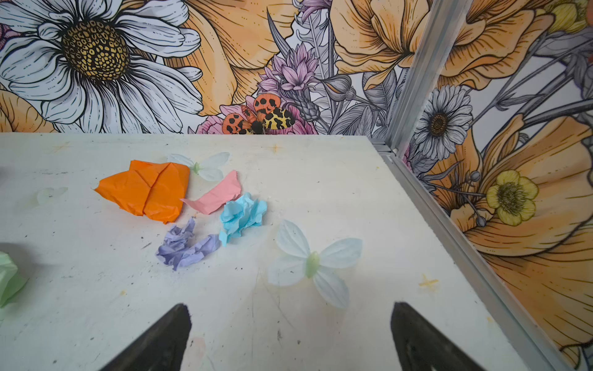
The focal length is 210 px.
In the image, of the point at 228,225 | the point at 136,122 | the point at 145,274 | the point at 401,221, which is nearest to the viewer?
the point at 145,274

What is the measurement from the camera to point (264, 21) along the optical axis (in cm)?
33.6

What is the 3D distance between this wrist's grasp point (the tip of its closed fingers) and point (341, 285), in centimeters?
13.5

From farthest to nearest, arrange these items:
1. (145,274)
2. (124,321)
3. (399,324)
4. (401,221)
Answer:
(401,221) > (145,274) > (124,321) > (399,324)

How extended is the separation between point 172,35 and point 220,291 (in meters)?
0.38

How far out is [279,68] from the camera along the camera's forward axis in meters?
0.38

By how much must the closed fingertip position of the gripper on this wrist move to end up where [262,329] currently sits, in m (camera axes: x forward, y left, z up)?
(0.087, 0.024, -0.058)

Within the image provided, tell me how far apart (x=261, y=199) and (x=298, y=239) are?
8.1 cm

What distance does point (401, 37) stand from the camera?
36.8 centimetres

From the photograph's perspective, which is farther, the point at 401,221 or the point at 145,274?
the point at 401,221

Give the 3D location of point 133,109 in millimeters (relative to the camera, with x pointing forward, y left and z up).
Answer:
(402, 304, 157)

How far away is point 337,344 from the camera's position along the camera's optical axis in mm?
176

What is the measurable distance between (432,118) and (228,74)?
0.39 m

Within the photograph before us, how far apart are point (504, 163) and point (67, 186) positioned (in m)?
0.60

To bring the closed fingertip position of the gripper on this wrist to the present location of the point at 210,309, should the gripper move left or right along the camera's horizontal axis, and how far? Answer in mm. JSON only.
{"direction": "left", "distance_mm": 72}

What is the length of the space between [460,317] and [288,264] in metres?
0.17

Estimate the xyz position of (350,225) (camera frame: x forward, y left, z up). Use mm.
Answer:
(271, -78, -36)

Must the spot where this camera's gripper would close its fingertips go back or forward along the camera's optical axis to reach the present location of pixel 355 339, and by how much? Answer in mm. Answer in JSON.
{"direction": "forward", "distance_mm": 85}

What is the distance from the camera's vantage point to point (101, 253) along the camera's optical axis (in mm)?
225

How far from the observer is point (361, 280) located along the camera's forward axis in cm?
21.8

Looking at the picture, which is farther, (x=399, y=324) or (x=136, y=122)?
(x=136, y=122)

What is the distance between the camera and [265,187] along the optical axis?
1.033 ft

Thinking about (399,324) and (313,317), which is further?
(313,317)

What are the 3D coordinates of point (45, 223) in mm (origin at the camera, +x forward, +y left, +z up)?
(250, 295, -30)

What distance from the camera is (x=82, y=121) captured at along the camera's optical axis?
40.8 centimetres

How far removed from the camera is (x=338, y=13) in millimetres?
338

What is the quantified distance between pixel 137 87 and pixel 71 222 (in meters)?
0.25
